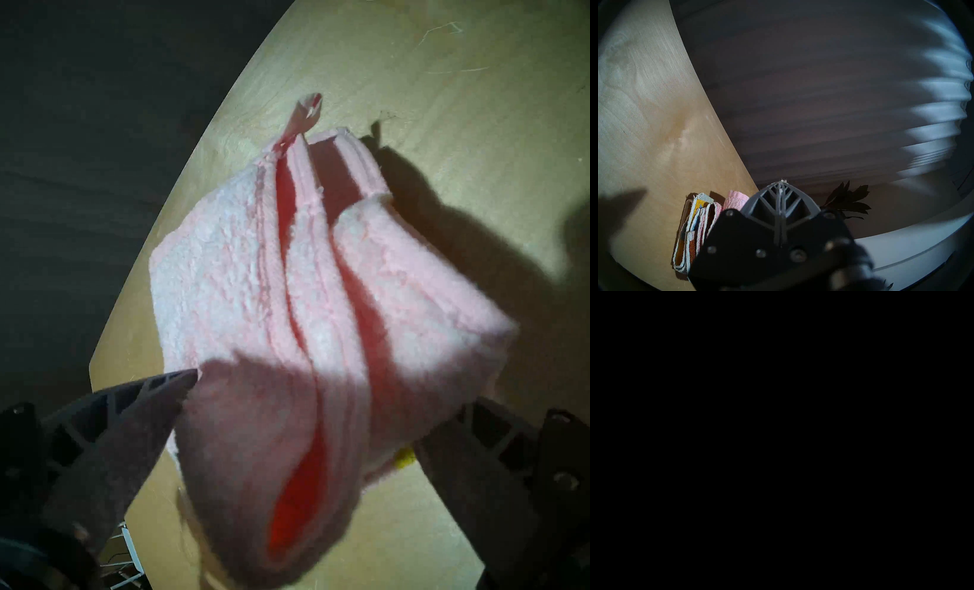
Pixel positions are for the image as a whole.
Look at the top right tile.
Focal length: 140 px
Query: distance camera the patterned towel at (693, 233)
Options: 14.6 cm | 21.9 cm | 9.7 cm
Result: 21.9 cm
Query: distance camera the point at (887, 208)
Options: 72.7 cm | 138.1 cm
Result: 138.1 cm
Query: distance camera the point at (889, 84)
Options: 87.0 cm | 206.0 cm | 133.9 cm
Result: 87.0 cm
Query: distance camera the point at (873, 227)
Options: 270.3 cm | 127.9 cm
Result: 127.9 cm
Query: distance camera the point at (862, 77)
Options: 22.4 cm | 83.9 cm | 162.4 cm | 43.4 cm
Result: 83.9 cm
